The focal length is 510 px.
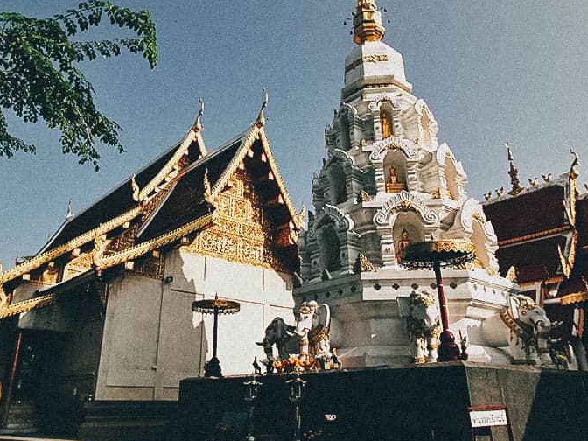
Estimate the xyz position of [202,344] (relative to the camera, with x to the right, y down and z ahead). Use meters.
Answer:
(-2.31, 3.06, 12.70)

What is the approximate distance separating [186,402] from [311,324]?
2788mm

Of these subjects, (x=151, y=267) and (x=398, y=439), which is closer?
(x=398, y=439)

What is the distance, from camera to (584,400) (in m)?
8.47

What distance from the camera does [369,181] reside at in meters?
11.3

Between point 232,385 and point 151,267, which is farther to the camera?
point 151,267

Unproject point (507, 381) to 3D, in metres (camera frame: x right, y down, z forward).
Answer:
(2.70, 2.05, 6.91)

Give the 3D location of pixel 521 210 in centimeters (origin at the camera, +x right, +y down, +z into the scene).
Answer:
(717, -37, 1673)

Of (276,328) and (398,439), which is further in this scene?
(276,328)

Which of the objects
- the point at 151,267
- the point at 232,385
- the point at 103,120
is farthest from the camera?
the point at 151,267

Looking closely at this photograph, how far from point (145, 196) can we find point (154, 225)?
88cm

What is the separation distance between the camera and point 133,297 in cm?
1174

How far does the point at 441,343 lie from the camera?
726 cm

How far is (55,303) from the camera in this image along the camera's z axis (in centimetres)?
1216

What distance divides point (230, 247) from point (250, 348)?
8.96ft

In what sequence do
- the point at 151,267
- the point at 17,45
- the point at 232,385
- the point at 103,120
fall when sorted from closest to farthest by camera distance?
the point at 17,45, the point at 103,120, the point at 232,385, the point at 151,267

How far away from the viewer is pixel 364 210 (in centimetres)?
1075

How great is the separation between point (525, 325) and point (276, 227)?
7.47m

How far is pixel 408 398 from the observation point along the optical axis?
6.62 meters

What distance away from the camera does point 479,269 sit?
10.2 metres

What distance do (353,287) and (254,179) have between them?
6.05 metres

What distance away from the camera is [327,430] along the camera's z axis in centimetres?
729

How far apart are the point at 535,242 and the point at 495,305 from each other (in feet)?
21.1
